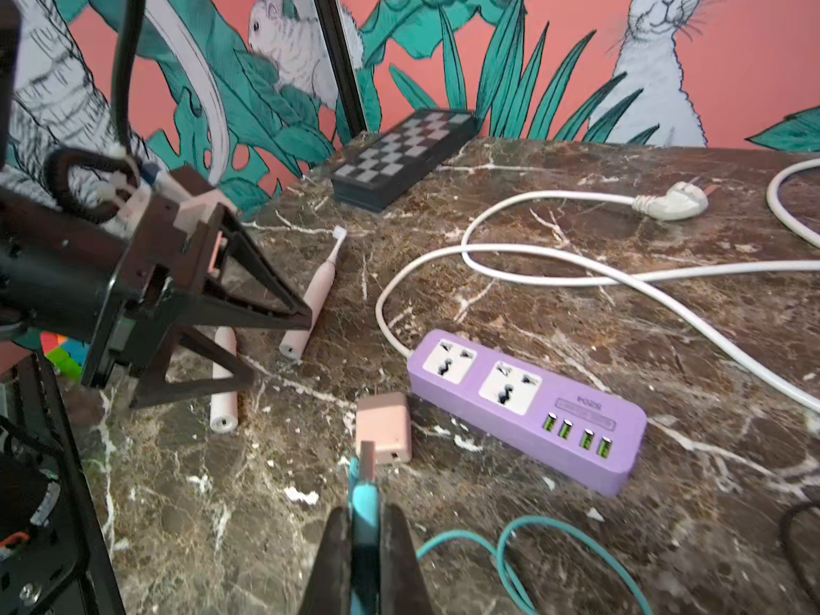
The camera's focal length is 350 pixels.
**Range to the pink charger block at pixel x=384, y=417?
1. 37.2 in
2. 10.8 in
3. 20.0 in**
2. 10.8 in

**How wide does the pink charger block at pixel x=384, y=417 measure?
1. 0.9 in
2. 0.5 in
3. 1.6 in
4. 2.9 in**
3. 1.6 in

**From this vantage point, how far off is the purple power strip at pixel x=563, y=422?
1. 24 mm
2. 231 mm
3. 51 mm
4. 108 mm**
2. 231 mm

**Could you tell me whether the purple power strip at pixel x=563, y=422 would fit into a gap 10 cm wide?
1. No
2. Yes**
2. Yes

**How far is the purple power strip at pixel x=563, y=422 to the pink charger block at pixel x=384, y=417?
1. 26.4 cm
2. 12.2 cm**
2. 12.2 cm

